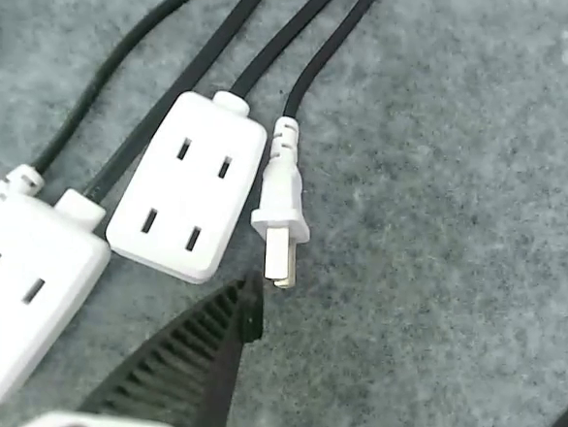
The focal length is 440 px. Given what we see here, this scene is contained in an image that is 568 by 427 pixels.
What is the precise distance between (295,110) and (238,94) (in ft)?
0.063

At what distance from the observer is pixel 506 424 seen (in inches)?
5.80

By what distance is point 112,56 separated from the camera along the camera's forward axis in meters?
0.136

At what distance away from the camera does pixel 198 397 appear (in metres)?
0.085

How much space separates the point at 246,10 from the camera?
14.7 centimetres

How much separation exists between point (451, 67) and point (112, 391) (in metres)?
0.152

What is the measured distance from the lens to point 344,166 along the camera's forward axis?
0.149 metres

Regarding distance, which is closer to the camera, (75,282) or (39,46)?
(75,282)

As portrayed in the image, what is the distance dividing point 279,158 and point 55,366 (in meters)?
0.087

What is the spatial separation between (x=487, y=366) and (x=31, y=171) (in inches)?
6.15

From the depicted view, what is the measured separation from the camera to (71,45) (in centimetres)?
13.8

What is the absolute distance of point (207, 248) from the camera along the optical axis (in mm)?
116

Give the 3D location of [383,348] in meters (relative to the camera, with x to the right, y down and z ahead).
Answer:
(0.033, 0.044, 0.143)

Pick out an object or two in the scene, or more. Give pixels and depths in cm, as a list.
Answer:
- socket [187, 197]: 11.8 cm
- loose plug [281, 212]: 12.3 cm

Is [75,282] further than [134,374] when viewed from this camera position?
Yes

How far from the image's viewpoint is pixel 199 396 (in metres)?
0.085

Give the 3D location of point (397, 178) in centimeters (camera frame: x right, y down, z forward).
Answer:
(4.0, -1.2, 15.2)

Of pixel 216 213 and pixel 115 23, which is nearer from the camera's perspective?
pixel 216 213
